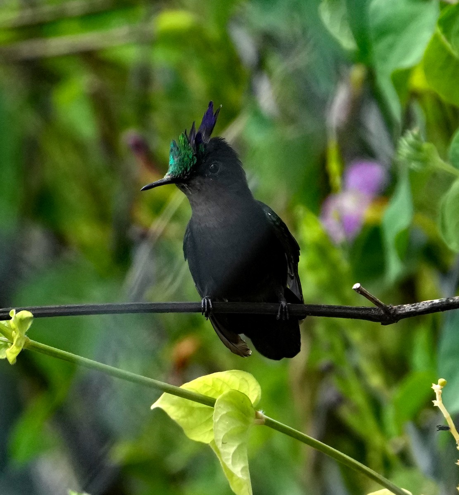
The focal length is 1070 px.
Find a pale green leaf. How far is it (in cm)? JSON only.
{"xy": [204, 413], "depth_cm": 30.0}
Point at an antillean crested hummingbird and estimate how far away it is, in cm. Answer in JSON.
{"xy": [234, 244], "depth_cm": 36.8}
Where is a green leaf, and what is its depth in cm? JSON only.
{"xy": [397, 225], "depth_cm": 37.8}
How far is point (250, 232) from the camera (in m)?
0.36
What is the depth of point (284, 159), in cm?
50.8
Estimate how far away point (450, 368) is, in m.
0.37
